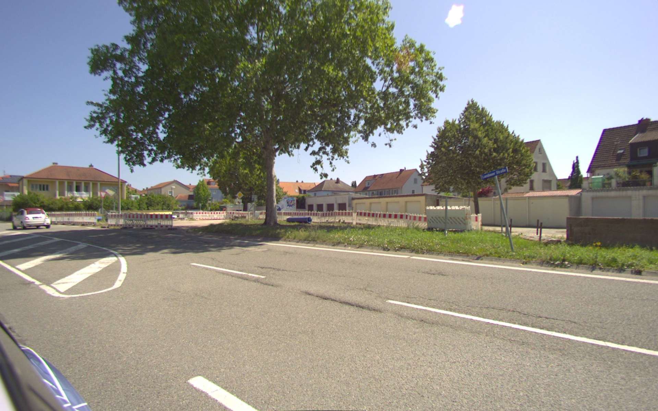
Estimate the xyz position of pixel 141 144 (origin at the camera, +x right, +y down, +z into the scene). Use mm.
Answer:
(-11143, -3561, 20833)

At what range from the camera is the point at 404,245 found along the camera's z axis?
10.6m

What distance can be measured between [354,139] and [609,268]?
59.8ft

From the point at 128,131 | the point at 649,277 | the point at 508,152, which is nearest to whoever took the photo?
the point at 649,277

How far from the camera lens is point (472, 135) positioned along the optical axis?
69.5ft

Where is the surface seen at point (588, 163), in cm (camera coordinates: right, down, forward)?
(3285, -489, 4242)

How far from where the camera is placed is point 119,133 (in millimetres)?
19738

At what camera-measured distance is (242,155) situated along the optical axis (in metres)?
26.1

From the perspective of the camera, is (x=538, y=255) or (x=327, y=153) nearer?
(x=538, y=255)

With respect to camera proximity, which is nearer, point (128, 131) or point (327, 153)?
point (128, 131)

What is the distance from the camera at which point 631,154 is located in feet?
127

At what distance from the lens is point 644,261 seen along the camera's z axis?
7.00 meters

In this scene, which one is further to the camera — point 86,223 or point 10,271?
point 86,223

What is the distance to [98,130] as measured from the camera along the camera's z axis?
787 inches

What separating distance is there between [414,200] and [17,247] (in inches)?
1230

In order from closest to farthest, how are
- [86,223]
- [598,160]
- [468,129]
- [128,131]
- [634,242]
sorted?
[634,242] → [128,131] → [468,129] → [86,223] → [598,160]

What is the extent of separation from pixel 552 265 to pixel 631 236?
399 cm

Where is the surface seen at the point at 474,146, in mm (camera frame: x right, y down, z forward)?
(9201, -3414, 20882)

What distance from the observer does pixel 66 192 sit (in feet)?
200

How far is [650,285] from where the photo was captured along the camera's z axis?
18.1 feet

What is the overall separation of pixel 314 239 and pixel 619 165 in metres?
42.1

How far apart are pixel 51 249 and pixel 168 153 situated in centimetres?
719

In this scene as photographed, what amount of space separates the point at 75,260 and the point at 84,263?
3.22ft
